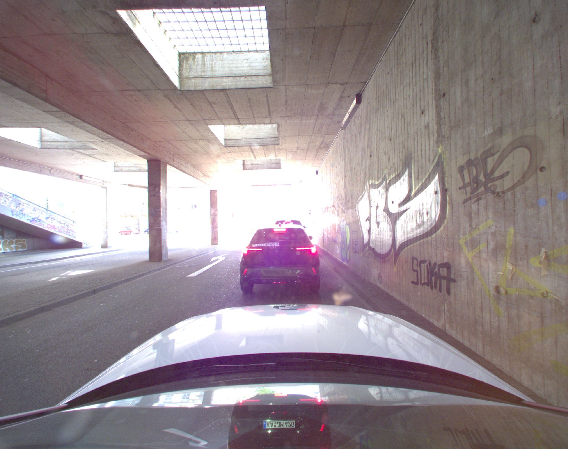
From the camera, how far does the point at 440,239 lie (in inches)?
111

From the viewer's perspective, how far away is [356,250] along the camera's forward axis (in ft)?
20.7

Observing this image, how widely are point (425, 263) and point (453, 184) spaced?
46.2 inches

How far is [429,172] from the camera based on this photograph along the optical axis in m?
3.02

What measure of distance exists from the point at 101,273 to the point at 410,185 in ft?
28.1

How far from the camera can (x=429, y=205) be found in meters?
3.04

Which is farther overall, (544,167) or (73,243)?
(73,243)

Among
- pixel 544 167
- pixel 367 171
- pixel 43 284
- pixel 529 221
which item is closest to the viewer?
pixel 544 167

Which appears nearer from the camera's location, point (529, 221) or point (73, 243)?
point (529, 221)

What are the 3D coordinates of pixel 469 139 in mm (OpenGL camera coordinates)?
(2026, 926, -2373)

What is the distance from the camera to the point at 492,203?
2111mm

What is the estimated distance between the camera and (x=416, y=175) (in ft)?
10.8

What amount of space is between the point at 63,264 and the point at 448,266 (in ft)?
43.7

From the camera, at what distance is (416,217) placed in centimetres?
335

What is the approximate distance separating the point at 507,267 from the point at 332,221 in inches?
297

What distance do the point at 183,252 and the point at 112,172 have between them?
23.1 feet

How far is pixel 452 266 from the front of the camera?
8.66 feet

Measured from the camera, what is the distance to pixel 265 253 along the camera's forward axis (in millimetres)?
4383

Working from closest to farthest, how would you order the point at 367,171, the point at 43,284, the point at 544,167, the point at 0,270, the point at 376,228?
the point at 544,167
the point at 376,228
the point at 367,171
the point at 43,284
the point at 0,270

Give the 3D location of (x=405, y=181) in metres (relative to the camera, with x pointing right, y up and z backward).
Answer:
(2.00, 0.71, -3.64)

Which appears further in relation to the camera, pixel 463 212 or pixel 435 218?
pixel 435 218

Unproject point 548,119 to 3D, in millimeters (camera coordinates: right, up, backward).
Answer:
(2028, 793, -1653)

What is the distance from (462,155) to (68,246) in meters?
22.5
